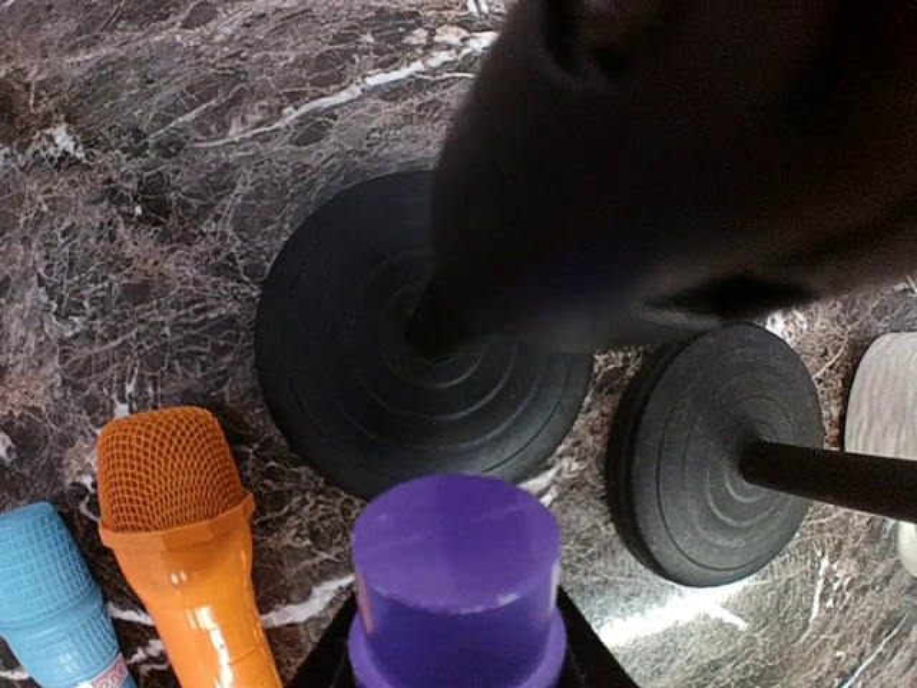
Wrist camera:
The microphone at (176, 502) is the target. Which way does the round-based stand at (374, 414) have to move in the image to reach it, right or left?
A: right
B: left
B

Is 30 millimeters of forward travel too little to carry the fingertips to the point where they line up with the round-based stand at (374, 414)?
A: No
B: Yes
B

